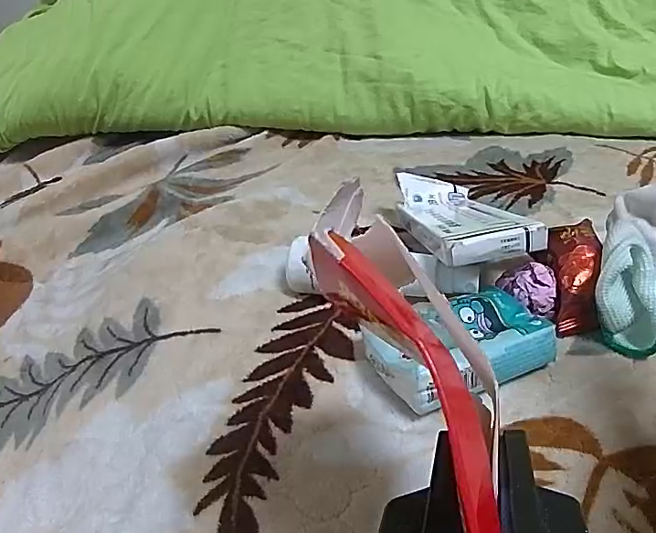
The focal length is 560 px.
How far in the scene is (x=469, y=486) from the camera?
0.082 m

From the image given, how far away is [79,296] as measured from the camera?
0.318 meters

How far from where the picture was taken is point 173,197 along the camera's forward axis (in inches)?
16.23

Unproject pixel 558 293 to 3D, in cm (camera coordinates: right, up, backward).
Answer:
(11.4, -1.3, -26.3)

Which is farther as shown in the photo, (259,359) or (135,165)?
(135,165)

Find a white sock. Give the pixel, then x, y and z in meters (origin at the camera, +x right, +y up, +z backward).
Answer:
(651, 261), at (0.154, 0.004, -0.237)

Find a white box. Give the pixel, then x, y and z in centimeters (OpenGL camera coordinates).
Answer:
[469, 233], at (6.5, 1.6, -25.6)

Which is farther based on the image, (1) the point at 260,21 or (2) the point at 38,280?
(1) the point at 260,21

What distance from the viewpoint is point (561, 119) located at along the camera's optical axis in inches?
18.58

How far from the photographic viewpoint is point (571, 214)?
1.144 ft

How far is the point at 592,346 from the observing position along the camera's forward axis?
250 millimetres

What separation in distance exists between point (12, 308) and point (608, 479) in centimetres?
34.5

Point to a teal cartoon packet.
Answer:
(486,333)

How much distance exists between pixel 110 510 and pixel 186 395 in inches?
2.58

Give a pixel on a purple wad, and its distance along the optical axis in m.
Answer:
[528, 282], 0.262 m

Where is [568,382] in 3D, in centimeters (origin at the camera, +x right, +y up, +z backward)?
(10.6, -5.2, -23.1)

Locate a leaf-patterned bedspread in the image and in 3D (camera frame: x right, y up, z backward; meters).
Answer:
[28,387], at (-0.162, -0.058, -0.262)

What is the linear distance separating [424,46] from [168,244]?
309 mm

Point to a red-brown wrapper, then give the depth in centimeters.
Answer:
(572, 278), 26.0 centimeters

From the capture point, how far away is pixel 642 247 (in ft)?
0.784

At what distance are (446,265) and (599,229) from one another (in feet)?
0.462

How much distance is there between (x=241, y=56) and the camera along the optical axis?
1.642ft
